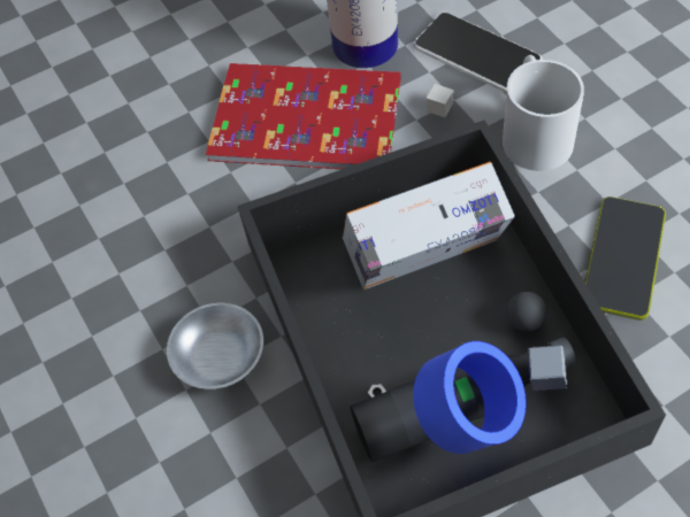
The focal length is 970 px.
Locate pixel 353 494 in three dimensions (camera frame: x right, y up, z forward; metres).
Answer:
(0.008, -0.220, 0.904)

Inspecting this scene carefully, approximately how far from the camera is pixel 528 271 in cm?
108.6

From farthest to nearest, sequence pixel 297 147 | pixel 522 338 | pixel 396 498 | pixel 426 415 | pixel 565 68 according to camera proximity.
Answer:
pixel 297 147 > pixel 565 68 > pixel 522 338 > pixel 396 498 > pixel 426 415

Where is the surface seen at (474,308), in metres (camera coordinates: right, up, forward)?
(0.142, -0.055, 1.066)

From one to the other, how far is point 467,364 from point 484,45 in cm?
51.4

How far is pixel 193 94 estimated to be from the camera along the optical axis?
4.175 ft

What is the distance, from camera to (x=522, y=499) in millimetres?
948

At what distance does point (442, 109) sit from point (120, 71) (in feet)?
1.418

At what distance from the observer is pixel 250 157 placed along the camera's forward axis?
1.193m

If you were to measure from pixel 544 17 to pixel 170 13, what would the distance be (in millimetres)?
511

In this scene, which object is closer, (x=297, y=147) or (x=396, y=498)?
(x=396, y=498)

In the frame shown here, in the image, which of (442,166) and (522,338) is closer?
(522,338)

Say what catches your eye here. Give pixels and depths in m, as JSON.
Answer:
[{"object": "cube", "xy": [547, 368], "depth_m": 0.934}, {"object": "book", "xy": [304, 116], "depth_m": 1.222}, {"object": "phone", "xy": [626, 256], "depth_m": 1.080}]

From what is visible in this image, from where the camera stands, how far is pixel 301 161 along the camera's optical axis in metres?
1.188

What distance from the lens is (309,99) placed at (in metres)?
1.236

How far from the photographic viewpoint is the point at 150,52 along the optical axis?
1320mm

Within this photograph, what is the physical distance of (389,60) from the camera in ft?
4.200

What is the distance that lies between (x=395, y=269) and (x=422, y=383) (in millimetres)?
184
